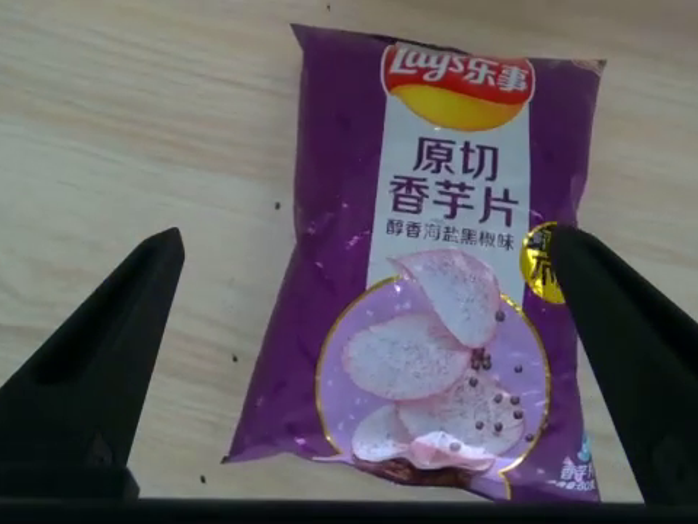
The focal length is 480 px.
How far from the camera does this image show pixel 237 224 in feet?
0.86

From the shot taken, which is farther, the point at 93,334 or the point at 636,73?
the point at 636,73

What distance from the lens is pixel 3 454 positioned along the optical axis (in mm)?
62

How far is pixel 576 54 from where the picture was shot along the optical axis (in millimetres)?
296

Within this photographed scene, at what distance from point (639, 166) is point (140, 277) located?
0.29 meters

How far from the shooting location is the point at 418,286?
20.1 centimetres

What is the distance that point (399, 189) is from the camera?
0.21 metres

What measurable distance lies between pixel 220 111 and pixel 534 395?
22.1cm

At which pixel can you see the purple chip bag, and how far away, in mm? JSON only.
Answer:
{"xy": [436, 291], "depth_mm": 201}

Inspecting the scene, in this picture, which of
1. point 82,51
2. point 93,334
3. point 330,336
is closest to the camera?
point 93,334

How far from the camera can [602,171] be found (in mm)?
280

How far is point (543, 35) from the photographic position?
29.7 centimetres

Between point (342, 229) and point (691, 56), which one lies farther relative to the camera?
point (691, 56)

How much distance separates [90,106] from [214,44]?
0.264ft

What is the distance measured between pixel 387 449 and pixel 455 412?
3.2 centimetres

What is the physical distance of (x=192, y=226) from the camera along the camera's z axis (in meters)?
0.26

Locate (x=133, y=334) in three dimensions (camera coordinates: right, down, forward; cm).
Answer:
(-4.1, 1.3, 8.7)

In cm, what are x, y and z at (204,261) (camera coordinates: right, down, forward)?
(-8.0, -0.1, 25.8)
